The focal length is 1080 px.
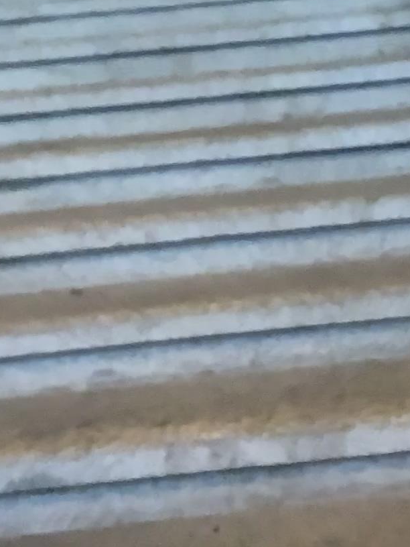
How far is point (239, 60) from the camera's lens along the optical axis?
3.37 m

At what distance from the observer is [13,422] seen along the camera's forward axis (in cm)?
215

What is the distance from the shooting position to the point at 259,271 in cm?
247

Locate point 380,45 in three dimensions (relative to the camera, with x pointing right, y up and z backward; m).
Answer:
(0.56, 0.72, -3.37)

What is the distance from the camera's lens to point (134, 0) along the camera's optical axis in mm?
3800

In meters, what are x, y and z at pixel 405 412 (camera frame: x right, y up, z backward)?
(0.37, -0.25, -2.00)

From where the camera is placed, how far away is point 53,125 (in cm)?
312

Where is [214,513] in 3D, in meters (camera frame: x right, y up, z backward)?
(0.02, -0.42, -1.98)

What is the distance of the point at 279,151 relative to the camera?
115 inches

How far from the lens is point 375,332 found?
7.41 feet

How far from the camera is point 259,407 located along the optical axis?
2.11 meters

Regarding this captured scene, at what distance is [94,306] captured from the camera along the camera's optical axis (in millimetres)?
2441
